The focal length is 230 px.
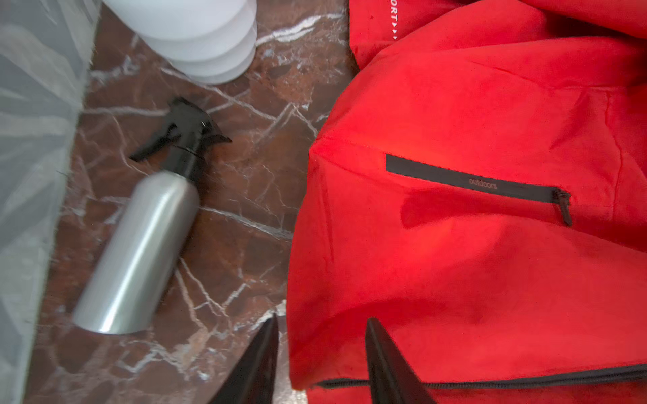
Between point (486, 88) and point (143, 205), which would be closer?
point (143, 205)

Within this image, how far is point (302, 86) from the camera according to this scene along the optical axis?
0.249 metres

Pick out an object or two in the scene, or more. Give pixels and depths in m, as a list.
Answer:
- silver spray bottle (140, 251): 0.172 m
- pocket zip (472, 182): 0.213 m
- zipper (525, 383): 0.164 m

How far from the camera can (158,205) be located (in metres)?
0.180

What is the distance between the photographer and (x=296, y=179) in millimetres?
227

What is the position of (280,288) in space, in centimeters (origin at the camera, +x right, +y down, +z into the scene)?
(-3.8, 7.4, 20.6)

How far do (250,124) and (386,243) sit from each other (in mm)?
175

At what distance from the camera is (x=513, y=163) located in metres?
0.221

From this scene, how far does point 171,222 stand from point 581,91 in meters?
0.402

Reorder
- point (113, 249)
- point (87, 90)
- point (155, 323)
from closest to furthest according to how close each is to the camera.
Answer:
point (113, 249) → point (155, 323) → point (87, 90)

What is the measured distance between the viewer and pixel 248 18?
7.93 inches

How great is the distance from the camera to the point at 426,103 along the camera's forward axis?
0.651ft

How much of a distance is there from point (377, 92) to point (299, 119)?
0.088 metres

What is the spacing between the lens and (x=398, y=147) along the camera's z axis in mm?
201

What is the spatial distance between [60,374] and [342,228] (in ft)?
0.845

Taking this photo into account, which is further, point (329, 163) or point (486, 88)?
point (486, 88)

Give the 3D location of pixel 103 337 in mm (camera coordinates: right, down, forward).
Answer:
(-186, 108, 193)

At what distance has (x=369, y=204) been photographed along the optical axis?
7.24 inches
